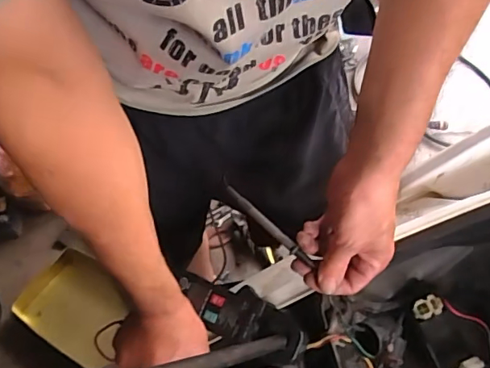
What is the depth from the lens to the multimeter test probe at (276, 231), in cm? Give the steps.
Opposite edges: (225, 188), (315, 269)
Actual span parallel to the image plane ~ 11.4 cm
Span in pixels = sqrt((315 - 225)**2 + (269 - 188)**2) = 121 px
Focal length ~ 500 px
Distance from the camera = focal length * actual span / span in pixels = 500 * 11.4 / 121 = 47.1 cm
